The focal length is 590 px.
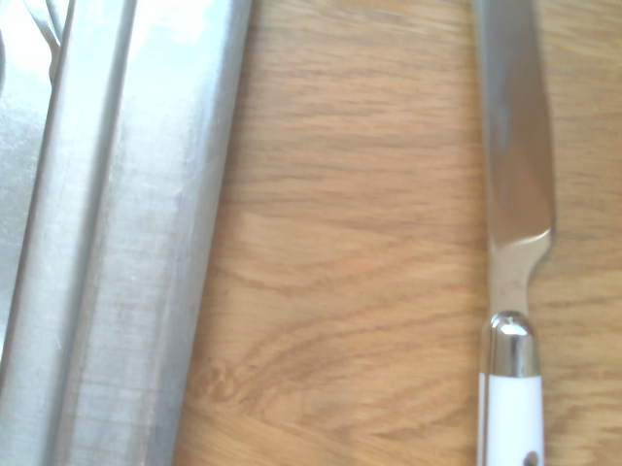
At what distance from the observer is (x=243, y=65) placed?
5.99 inches

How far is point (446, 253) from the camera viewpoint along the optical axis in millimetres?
152

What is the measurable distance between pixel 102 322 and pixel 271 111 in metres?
0.066

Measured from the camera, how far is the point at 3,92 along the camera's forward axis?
0.148 metres

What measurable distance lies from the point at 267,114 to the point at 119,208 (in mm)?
44

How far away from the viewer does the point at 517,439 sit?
0.142 meters

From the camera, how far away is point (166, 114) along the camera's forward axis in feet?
0.461

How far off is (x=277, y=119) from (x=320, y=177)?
0.061ft

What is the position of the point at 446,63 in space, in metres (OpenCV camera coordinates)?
(0.035, -0.042, 0.153)

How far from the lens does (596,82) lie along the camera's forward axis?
153mm

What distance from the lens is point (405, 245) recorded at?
0.152m

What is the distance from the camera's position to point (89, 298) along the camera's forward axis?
139 mm

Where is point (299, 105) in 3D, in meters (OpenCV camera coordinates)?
(-0.003, -0.032, 0.152)

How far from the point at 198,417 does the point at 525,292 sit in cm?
8.9

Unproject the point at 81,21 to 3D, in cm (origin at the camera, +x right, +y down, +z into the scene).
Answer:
(-5.5, -4.9, 14.3)

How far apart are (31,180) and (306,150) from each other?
0.069m

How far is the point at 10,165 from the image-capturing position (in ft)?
0.485
